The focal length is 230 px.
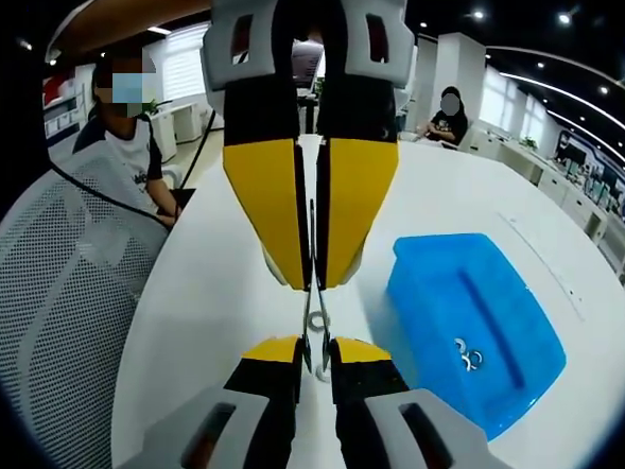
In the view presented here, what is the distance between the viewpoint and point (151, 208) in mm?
236

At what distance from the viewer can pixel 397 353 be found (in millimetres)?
147

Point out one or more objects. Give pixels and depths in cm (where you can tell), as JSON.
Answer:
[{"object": "mesh office chair", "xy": [73, 297]}, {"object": "washer", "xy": [314, 319], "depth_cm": 17.3}]

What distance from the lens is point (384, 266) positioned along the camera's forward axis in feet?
0.732

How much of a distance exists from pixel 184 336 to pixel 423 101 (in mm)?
4939

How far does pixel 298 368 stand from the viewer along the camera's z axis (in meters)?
0.079

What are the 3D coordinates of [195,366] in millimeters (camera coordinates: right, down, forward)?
(-88, 98, 130)

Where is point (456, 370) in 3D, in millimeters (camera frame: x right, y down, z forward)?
(81, 77, 90)

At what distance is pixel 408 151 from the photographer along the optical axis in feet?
1.953

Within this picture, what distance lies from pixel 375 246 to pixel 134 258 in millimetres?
278

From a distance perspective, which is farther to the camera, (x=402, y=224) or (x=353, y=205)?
(x=402, y=224)

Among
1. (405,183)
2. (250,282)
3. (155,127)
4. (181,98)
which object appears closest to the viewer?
(250,282)

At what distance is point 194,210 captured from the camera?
296 millimetres

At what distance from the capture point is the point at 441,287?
19.7 cm

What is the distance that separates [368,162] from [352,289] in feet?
0.518

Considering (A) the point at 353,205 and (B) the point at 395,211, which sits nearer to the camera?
(A) the point at 353,205

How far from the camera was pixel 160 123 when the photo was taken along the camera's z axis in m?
2.372

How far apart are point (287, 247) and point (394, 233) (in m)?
0.230
